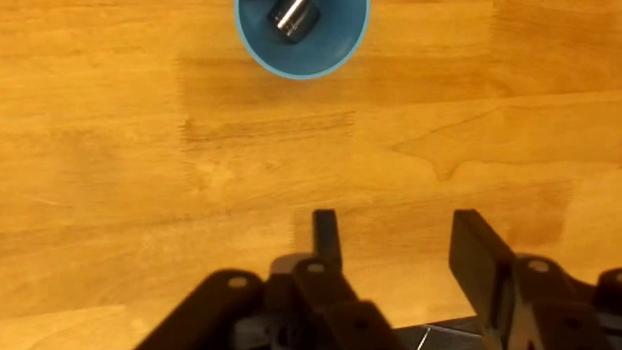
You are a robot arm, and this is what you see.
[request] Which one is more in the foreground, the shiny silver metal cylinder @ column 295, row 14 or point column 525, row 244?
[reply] shiny silver metal cylinder @ column 295, row 14
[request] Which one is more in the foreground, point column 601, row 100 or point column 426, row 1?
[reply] point column 426, row 1
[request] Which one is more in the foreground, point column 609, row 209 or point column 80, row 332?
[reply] point column 80, row 332
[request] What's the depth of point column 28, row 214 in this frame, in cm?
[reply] 37.9
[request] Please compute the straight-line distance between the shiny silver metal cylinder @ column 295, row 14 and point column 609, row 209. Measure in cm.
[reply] 36.7
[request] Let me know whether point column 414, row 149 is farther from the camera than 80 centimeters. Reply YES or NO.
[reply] NO
